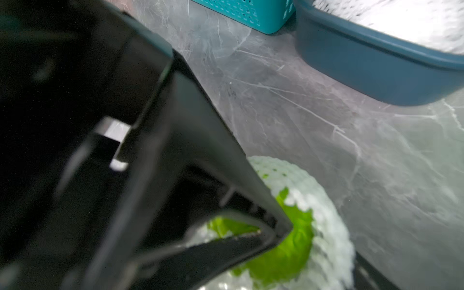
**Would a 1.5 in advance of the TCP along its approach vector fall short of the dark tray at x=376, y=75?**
Yep

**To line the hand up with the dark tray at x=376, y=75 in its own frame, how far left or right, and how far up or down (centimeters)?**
To line the gripper up with the dark tray at x=376, y=75 in its own frame, it should move 10.6 cm to the right and 7.4 cm up.

